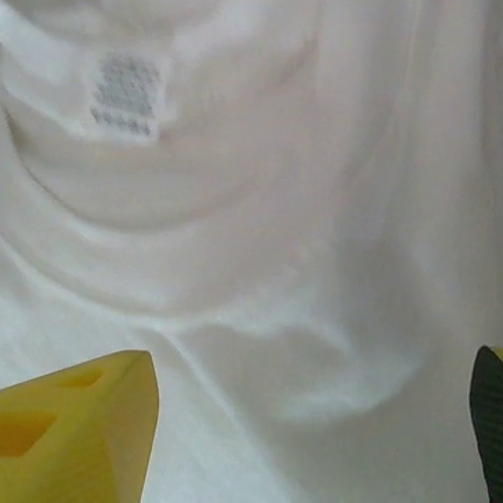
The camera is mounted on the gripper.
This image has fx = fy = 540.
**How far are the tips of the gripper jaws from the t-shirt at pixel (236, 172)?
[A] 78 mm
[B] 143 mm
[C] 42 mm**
A

